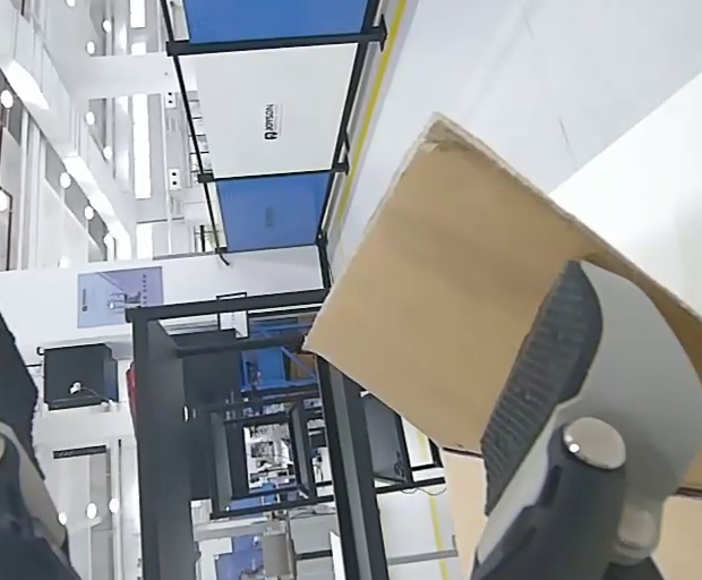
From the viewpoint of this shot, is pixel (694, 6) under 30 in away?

no

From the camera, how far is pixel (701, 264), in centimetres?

Looks like 36 cm.

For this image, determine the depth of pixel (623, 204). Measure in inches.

17 in or so.

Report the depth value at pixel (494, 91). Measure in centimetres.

I'd estimate 181 cm.

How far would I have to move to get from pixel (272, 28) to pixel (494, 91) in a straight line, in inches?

The distance is about 49 in.

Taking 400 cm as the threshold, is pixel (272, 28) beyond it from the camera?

no

